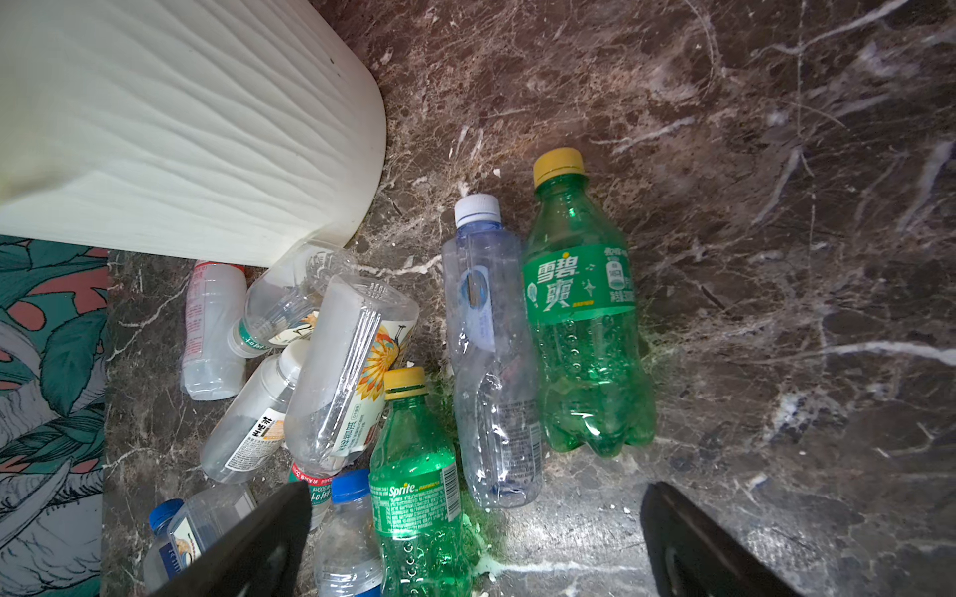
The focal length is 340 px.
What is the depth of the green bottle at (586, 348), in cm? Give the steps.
Real size: about 16.0 cm
Edge pixels: (553, 150), (605, 457)
Size in the image = sqrt((605 - 553)^2 + (457 - 150)^2) = 311 px
Depth = focal length * real size / size in the image = 340 * 16.0 / 311 = 17.5 cm
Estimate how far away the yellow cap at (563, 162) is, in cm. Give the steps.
Real size: about 2.9 cm
Edge pixels: (533, 172), (581, 158)
Size in the image = sqrt((581 - 533)^2 + (172 - 158)^2) = 50 px
Depth = focal length * real size / size in the image = 340 * 2.9 / 50 = 19.7 cm
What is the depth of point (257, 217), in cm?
24.8
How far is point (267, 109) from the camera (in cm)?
21.6
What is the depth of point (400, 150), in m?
0.311
